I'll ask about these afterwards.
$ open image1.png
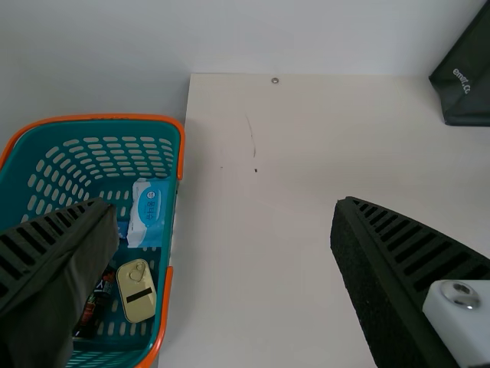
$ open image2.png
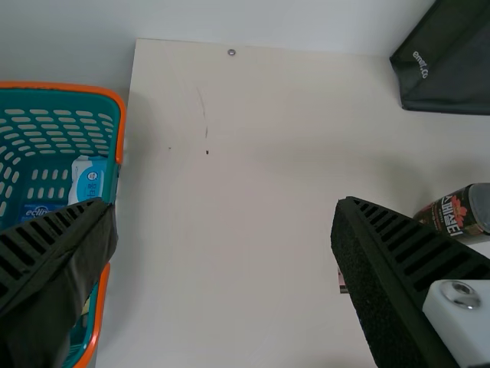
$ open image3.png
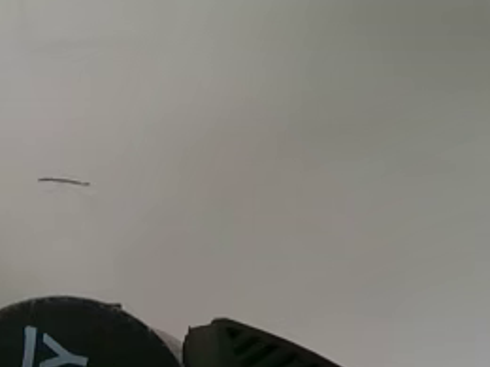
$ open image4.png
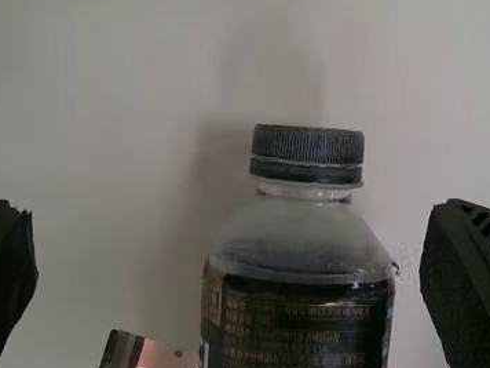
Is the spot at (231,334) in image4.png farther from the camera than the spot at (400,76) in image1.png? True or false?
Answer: false
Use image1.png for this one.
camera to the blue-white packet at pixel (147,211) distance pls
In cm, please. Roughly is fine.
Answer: 56
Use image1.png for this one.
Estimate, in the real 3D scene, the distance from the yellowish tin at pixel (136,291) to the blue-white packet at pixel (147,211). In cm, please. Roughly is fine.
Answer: 14
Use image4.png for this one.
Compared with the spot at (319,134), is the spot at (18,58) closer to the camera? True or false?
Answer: false
